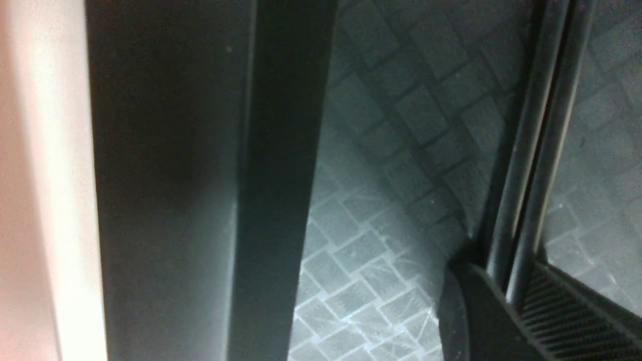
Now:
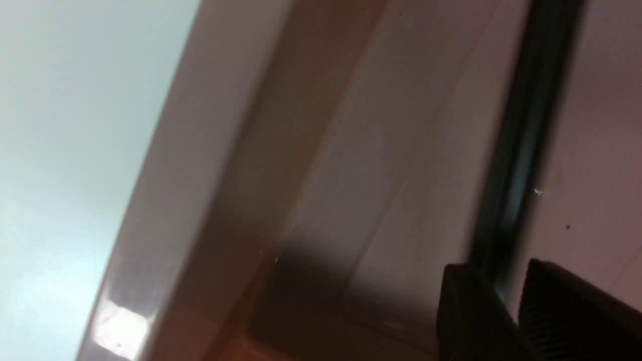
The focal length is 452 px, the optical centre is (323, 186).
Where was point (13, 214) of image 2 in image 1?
out of view
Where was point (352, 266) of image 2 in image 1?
out of view
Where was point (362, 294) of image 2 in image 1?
out of view
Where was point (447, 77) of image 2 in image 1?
out of view
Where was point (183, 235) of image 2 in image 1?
out of view
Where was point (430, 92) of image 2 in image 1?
out of view
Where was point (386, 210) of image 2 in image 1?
out of view
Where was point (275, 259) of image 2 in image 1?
out of view
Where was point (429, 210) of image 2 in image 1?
out of view
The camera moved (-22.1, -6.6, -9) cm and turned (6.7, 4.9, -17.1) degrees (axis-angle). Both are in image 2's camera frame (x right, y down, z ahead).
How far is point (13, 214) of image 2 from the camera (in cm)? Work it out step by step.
Same point in image 1: out of view, so can't triangulate
Depth by eye ≈ 19.3 cm
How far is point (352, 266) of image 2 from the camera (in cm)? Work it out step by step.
Same point in image 1: out of view, so can't triangulate
Depth by eye ≈ 18.9 cm
